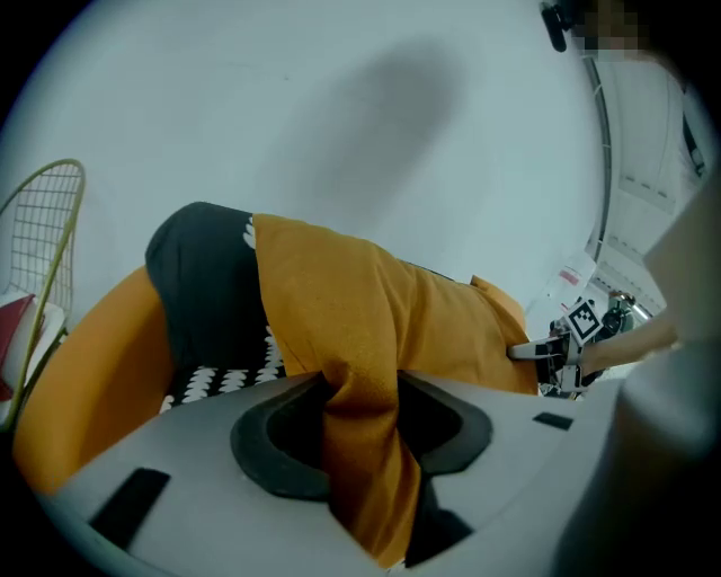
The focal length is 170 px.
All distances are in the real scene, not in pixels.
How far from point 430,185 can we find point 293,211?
0.320m

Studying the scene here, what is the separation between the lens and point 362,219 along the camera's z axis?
35.9 centimetres

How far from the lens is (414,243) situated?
0.437 meters

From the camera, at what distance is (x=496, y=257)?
589 mm

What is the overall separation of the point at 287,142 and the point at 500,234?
0.724 m

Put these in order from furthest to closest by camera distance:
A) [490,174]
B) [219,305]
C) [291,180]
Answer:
[490,174] > [291,180] > [219,305]

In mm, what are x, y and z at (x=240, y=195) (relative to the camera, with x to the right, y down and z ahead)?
(-226, -170, 254)

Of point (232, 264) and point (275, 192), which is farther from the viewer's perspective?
point (275, 192)

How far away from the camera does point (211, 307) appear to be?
9.14 inches

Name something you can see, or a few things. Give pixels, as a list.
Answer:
- orange fabric (367, 451)

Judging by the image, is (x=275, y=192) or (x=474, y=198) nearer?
(x=275, y=192)

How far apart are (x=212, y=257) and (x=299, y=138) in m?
0.255

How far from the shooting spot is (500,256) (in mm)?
597

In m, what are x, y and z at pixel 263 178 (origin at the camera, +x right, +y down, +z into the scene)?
(-0.181, -0.198, 0.254)

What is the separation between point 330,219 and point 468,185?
0.386 metres

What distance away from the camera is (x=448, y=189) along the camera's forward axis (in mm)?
377

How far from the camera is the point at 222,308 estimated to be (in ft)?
0.800

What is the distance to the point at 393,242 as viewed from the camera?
417mm
